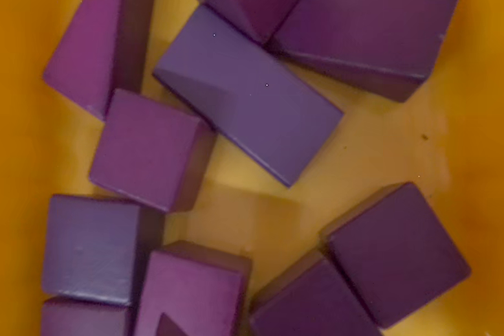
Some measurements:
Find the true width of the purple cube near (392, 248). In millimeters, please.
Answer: 29mm
